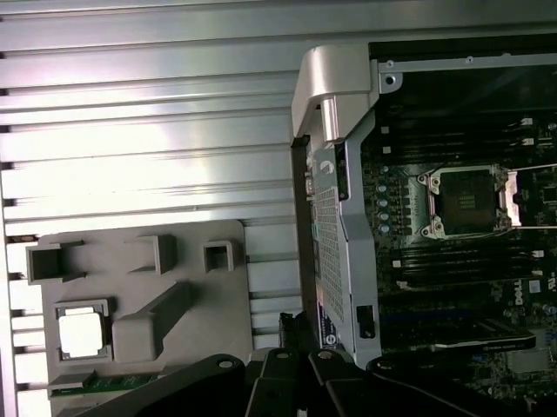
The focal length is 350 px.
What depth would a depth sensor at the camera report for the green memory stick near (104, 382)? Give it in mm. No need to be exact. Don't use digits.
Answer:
three hundred fifty millimetres
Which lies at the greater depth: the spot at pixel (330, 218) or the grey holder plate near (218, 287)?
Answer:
the grey holder plate near (218, 287)
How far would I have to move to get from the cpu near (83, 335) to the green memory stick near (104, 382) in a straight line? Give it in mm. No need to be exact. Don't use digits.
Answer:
fifty-four millimetres
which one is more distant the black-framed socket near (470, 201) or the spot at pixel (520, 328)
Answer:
the black-framed socket near (470, 201)
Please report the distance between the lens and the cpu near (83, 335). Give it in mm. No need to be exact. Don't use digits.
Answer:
three hundred forty-seven millimetres
